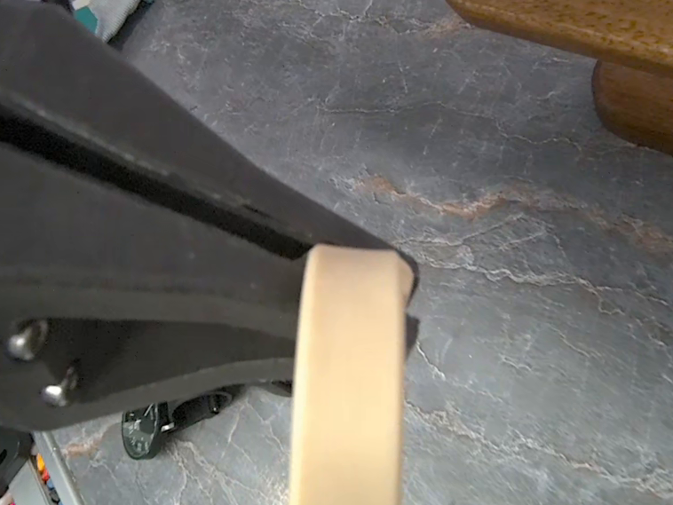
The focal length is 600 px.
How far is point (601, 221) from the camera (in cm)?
27.1
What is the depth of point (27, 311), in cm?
7.9
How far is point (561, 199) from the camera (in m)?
0.283
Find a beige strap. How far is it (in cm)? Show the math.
Position in the image: (350, 352)
Opposite edges: (293, 405), (401, 410)
Span in pixels = √((401 − 293)² + (410 − 405)²) = 108 px
Physical span ≈ 1.4 cm
Distance from the camera = focal length × physical span / span in pixels = 600 × 1.4 / 108 = 7.8 cm
